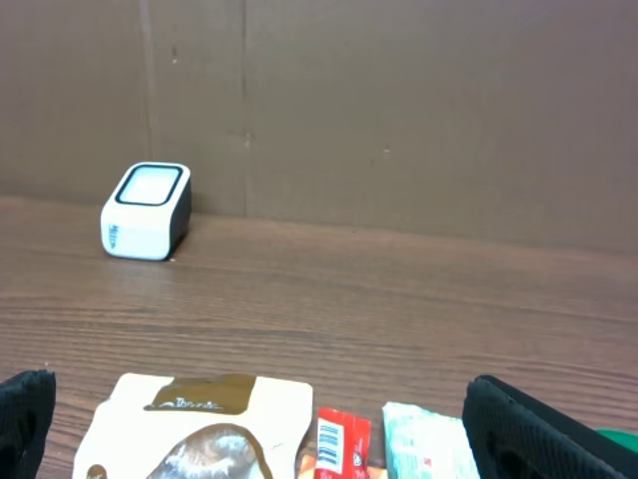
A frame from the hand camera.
You point straight at the white barcode label @ 331,431 after moving two inches right and six inches down.
To center on the blue-green packet @ 428,451, the arm must translate right.
Measured along the approach axis, the fingertips are short of the white barcode label @ 331,431 by five inches.
Measured along the approach axis, the fingertips are short of the blue-green packet @ 428,451 by four inches.
In the end effector frame, the vertical misalignment between the approach axis and the blue-green packet @ 428,451 is six inches down.
